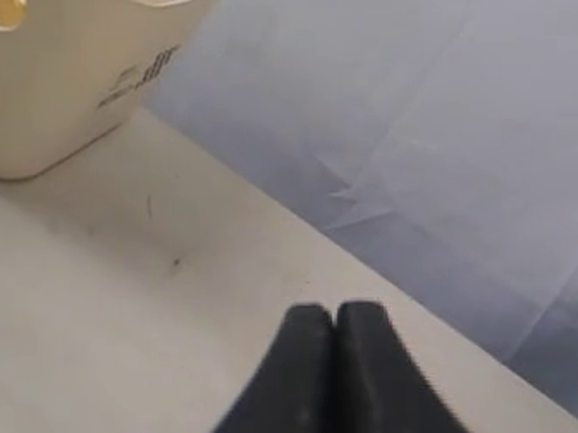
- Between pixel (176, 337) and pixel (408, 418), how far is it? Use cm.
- 41.8 cm
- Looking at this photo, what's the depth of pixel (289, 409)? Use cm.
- 8.9 cm
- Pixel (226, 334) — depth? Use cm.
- 52.5 cm
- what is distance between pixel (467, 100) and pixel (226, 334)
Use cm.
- 36.5 cm
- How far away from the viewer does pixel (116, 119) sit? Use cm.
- 62.1 cm
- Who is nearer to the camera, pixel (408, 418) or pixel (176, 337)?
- Pixel (408, 418)
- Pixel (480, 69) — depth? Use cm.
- 75.9 cm
